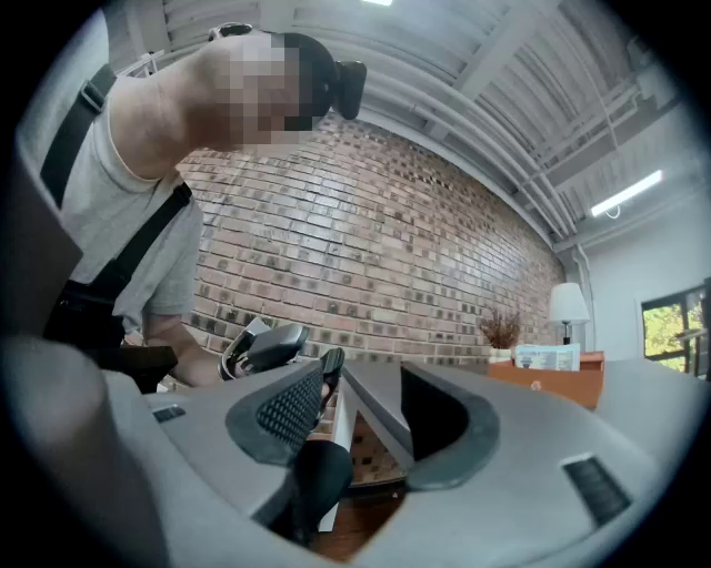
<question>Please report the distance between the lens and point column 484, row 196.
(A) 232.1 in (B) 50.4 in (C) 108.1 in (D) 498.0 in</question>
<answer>B</answer>
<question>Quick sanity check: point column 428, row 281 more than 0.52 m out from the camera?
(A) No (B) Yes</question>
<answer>B</answer>
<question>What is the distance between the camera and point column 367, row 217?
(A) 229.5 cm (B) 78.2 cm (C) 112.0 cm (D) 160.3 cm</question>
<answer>B</answer>
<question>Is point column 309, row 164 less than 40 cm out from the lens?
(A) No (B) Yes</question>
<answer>A</answer>
